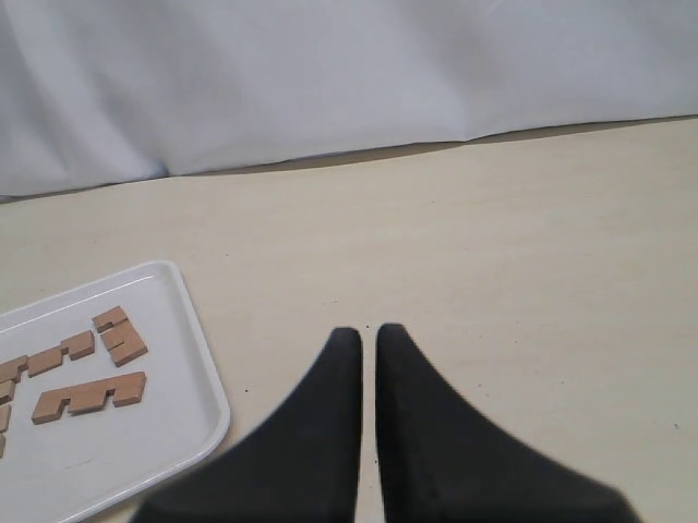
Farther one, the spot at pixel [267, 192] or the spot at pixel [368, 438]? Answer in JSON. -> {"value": "spot at pixel [267, 192]"}
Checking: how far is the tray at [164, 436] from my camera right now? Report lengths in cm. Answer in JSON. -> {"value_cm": 36.0}
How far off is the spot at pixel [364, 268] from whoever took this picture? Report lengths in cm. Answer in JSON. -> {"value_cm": 48.8}
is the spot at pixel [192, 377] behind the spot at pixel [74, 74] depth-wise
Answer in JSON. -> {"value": false}
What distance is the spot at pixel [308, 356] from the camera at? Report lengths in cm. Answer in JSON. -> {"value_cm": 40.2}
